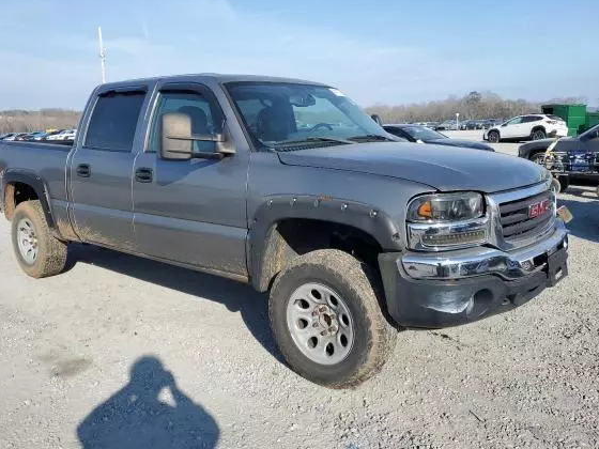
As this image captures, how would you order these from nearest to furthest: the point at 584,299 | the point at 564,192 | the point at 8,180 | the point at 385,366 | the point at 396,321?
1. the point at 396,321
2. the point at 385,366
3. the point at 584,299
4. the point at 8,180
5. the point at 564,192

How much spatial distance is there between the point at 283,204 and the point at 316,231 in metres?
0.42

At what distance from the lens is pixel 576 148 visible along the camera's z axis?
10544mm

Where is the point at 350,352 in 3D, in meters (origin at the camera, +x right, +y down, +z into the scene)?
(0.31, 0.77, 3.23)

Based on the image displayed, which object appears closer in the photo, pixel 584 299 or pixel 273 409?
pixel 273 409

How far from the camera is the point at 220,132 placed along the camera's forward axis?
3878 mm

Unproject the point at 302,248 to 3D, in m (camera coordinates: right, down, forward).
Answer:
(0.02, 0.17, 3.79)

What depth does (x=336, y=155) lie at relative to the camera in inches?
135

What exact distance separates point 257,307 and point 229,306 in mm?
274

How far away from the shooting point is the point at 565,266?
3624 mm

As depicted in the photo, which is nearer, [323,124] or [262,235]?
[262,235]

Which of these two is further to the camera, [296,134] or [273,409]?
[296,134]

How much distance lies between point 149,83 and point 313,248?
6.87 ft

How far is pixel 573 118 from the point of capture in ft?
107

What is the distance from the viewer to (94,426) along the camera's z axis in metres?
2.99

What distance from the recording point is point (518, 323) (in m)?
4.33

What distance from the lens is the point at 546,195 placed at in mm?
3606

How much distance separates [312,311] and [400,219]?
902 millimetres

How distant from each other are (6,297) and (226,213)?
2.89m

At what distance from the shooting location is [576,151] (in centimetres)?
1048

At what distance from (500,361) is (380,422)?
1.16 m

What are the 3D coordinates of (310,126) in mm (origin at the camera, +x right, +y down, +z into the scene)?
(87, -760, 4146)

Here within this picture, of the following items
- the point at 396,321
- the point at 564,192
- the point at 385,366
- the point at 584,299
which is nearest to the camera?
the point at 396,321
